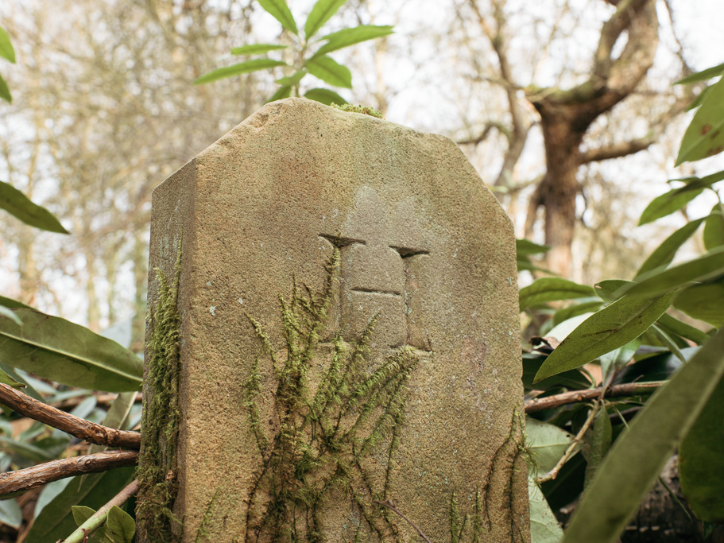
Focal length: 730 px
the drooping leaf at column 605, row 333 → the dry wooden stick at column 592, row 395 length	18.4 cm
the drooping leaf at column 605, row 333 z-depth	57.1 cm
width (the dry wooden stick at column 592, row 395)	1.0 cm
